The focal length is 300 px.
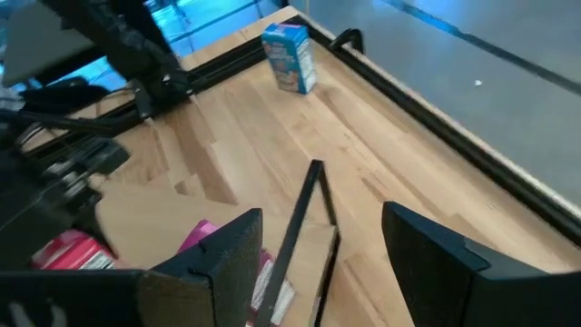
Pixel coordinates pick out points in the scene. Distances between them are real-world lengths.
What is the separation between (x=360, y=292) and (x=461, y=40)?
7.034 feet

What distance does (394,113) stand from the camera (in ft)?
1.680

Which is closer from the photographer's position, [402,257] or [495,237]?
[402,257]

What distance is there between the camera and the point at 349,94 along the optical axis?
56.2cm

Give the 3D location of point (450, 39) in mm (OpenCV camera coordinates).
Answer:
(1053, -846, 1989)

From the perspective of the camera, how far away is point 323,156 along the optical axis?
488 millimetres

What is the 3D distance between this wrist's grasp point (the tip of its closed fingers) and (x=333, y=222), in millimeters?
260

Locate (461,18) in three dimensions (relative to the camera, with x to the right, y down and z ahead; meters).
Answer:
(1.189, -1.043, 2.096)

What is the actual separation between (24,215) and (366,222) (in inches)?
13.82

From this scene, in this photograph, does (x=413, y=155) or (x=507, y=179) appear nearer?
(x=507, y=179)

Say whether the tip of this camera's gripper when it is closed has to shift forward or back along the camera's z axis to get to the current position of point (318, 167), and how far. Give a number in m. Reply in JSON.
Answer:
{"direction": "forward", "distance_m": 0.146}

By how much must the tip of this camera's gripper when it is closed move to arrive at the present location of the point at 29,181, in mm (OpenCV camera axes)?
(-177, -8, 72)

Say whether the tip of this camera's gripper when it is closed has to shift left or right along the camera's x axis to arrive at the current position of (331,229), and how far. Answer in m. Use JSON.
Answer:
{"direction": "right", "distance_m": 0.033}

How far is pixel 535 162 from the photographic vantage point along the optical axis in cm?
132.7

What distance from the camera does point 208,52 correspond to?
76.9cm

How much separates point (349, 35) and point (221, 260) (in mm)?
643

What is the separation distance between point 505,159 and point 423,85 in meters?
1.530

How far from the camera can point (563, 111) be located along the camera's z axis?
1.458 metres

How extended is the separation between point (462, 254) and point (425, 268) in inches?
0.51

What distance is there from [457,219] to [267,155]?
0.305 metres

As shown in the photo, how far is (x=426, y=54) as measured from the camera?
6.395 feet

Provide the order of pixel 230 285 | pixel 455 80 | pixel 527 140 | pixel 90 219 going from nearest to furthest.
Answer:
pixel 230 285, pixel 90 219, pixel 527 140, pixel 455 80

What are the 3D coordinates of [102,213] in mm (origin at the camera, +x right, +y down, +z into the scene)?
(-306, 79, 460)

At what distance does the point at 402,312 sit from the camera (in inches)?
13.08

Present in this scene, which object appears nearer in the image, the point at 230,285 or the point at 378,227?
the point at 230,285

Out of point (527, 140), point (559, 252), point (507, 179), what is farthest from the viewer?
point (527, 140)

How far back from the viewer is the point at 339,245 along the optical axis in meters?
0.393
